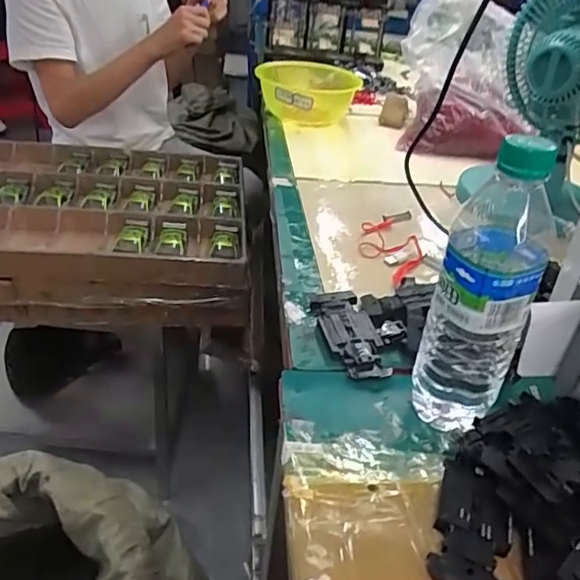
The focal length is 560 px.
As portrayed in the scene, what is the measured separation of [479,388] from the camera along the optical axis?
0.41m

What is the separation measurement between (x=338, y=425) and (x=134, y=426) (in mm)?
1066

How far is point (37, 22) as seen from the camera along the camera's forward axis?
3.532 ft

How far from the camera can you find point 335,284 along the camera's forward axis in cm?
59.9

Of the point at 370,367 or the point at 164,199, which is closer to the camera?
the point at 370,367

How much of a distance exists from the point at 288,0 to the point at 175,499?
1.21m

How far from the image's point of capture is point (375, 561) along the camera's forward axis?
13.52 inches

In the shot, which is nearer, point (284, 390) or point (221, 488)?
point (284, 390)

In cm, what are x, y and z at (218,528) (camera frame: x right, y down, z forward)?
(-16.2, 53.6, 125.8)

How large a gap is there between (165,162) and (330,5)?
605mm

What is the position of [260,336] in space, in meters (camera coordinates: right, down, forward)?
(-0.072, 0.112, 1.349)

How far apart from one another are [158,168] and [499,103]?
674 millimetres

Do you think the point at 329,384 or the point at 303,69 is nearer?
the point at 329,384

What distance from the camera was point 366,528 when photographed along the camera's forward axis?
1.189 ft

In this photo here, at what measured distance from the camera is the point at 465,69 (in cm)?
101.7

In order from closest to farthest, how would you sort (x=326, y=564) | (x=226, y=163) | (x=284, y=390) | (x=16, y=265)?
1. (x=326, y=564)
2. (x=284, y=390)
3. (x=16, y=265)
4. (x=226, y=163)

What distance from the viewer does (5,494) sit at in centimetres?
64.8

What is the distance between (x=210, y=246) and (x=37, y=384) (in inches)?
26.32

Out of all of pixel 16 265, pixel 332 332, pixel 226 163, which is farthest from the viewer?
pixel 226 163

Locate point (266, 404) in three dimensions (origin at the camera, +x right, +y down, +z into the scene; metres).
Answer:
(-0.053, 0.262, 1.276)

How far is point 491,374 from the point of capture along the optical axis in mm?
407

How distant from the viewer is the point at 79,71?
1.16 m

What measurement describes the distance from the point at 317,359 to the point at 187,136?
1439 millimetres
